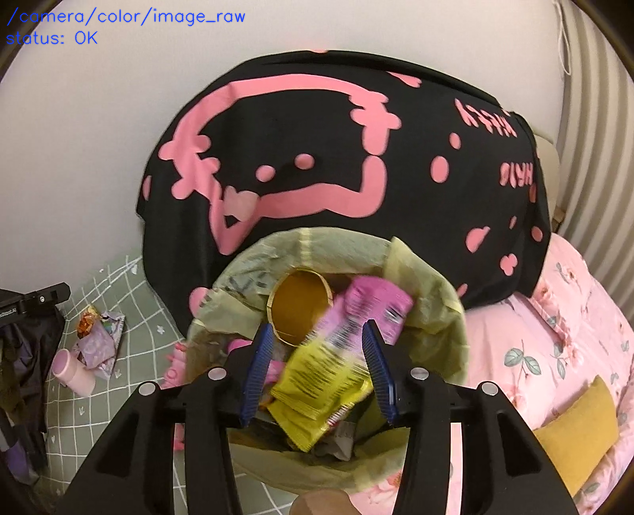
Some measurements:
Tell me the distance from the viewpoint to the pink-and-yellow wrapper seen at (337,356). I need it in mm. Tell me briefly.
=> Roughly 178 millimeters from the viewpoint.
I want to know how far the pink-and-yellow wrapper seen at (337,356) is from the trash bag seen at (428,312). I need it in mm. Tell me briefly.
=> Estimated: 78 millimeters.
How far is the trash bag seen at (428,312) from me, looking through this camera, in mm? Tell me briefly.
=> Close to 173 millimeters.
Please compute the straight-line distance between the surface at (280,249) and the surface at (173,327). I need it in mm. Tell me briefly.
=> Somewhere around 205 millimeters.
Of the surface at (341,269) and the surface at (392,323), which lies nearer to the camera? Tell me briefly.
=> The surface at (392,323).
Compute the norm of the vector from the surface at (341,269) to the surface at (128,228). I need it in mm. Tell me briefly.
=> ~353 millimeters
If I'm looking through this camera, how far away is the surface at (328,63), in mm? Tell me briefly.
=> Roughly 259 millimeters.
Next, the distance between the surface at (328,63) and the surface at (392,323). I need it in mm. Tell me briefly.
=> About 344 millimeters apart.
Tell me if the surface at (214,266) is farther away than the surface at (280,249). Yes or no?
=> yes
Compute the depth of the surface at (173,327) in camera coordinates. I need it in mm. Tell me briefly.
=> Estimated at 294 millimeters.
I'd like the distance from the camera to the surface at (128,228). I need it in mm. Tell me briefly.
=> That's 314 millimeters.
